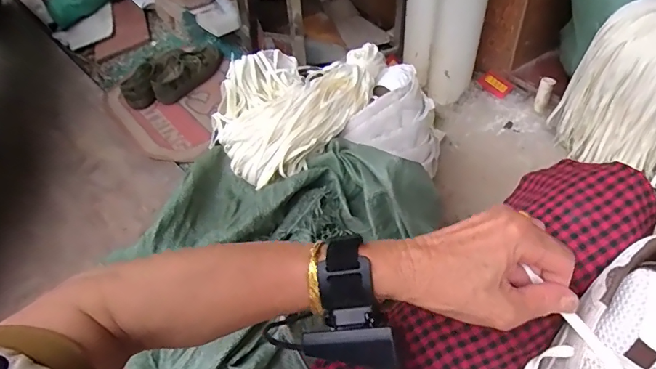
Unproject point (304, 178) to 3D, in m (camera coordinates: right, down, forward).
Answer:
(-0.035, -0.009, 0.663)

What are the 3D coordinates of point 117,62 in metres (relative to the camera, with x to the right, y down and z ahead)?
(-0.691, -0.404, 1.494)

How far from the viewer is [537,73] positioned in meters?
1.040

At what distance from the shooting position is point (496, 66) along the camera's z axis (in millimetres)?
1095

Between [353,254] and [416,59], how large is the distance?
96.0 centimetres

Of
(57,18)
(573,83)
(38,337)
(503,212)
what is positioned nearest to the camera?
(38,337)

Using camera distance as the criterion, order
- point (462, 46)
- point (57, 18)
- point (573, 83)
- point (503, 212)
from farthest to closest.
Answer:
point (57, 18)
point (462, 46)
point (573, 83)
point (503, 212)

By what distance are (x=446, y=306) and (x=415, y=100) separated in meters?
0.530

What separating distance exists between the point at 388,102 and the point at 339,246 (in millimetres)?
485

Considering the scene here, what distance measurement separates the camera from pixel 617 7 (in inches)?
30.16

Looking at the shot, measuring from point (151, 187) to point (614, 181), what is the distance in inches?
40.72

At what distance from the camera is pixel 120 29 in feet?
5.459

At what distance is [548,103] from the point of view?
3.183 ft

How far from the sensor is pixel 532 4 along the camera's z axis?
0.945m

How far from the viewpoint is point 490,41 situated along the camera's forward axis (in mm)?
1063

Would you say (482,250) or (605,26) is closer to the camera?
(482,250)

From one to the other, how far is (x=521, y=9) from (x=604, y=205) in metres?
0.762

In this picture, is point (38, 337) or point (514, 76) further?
point (514, 76)

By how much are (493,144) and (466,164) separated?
8.1cm

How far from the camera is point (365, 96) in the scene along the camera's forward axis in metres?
0.815

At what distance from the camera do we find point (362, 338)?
0.978ft

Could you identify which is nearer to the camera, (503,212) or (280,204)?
(503,212)

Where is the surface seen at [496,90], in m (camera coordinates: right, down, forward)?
(0.427, -0.237, 1.071)
